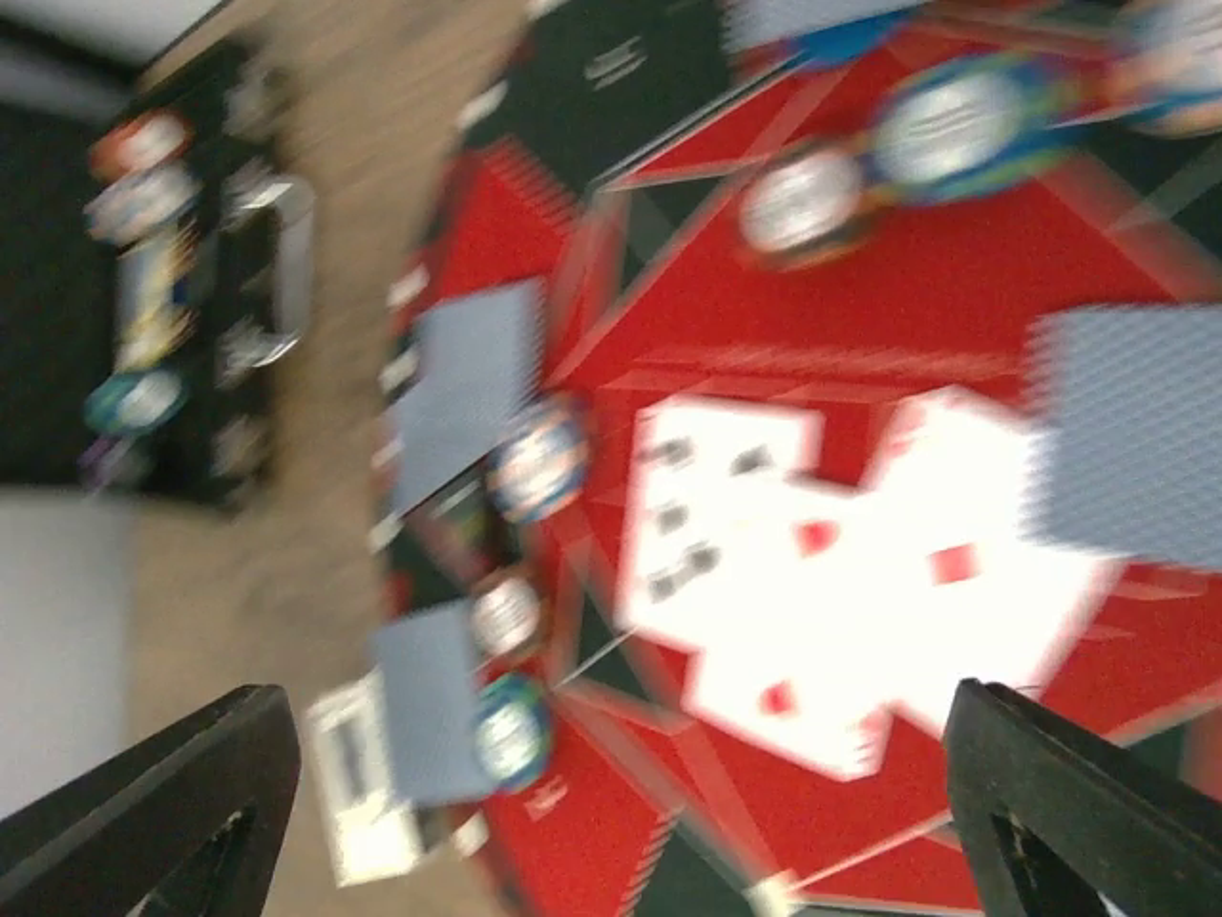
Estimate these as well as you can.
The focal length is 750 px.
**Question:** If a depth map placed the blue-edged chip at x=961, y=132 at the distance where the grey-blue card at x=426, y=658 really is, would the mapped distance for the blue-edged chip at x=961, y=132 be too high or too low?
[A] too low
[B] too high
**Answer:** B

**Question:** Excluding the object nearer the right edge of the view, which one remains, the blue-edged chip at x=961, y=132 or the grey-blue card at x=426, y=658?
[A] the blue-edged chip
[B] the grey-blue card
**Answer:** B

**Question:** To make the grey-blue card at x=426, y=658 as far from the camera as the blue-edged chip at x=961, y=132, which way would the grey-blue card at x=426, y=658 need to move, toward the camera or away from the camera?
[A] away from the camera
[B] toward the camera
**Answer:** B

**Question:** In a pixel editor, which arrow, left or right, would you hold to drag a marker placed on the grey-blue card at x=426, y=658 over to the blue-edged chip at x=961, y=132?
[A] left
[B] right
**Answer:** B

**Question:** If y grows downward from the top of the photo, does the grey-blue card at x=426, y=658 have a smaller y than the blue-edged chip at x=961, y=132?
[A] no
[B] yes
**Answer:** A

